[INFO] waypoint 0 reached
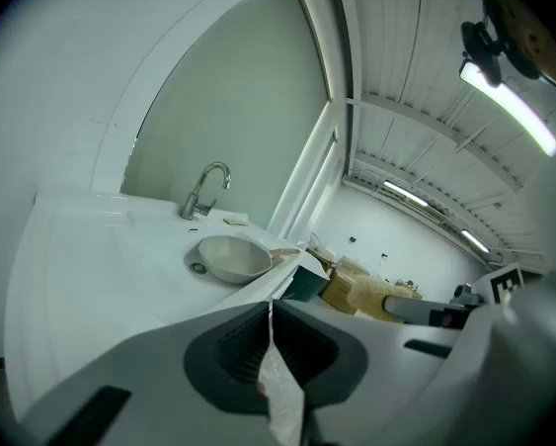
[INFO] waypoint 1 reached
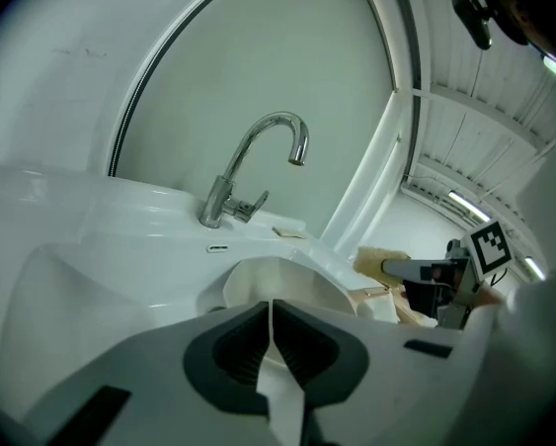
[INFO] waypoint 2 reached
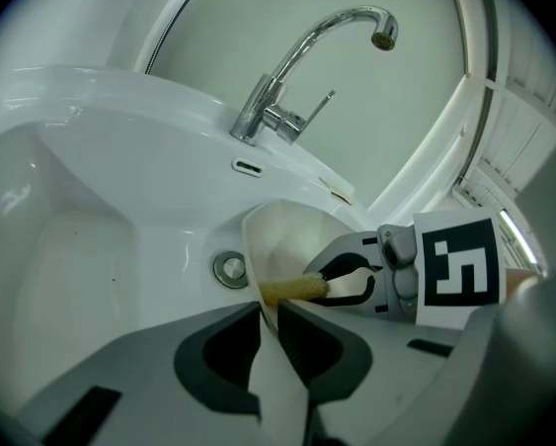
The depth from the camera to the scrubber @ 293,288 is 16 cm.
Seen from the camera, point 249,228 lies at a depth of 19 cm.
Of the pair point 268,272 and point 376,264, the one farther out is point 268,272.
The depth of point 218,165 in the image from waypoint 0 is 49 cm.
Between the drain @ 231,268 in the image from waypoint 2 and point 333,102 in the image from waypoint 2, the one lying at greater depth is point 333,102 in the image from waypoint 2.
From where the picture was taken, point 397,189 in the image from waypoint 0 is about 325 cm away.
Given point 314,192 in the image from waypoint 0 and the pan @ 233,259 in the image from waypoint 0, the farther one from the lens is point 314,192 in the image from waypoint 0.
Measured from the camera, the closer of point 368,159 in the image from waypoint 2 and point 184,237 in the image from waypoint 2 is point 184,237 in the image from waypoint 2.
